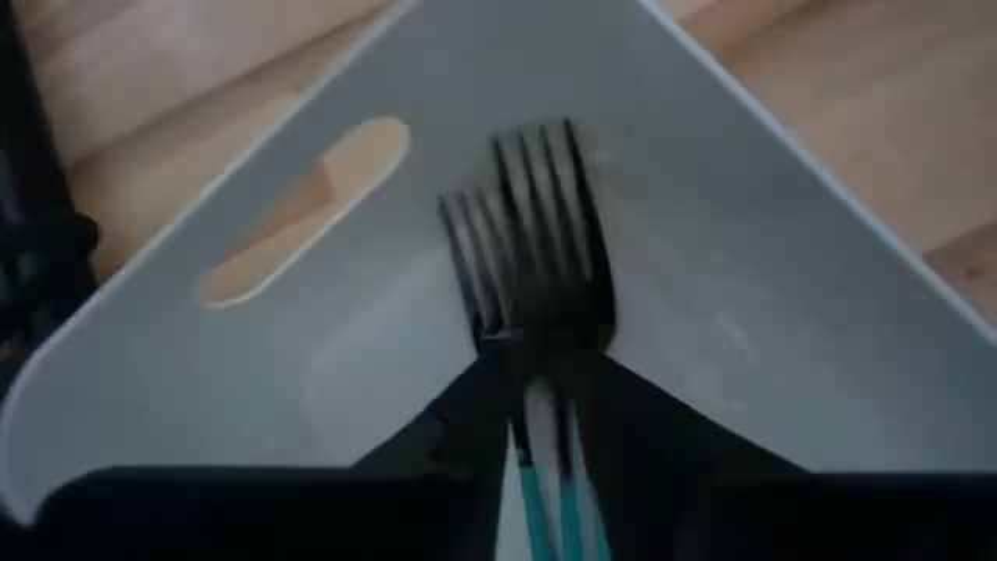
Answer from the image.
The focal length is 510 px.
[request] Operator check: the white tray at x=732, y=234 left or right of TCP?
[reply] Right, no doubt.
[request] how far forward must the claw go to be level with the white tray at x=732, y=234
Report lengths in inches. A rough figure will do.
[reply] 2 inches from the fingertips.
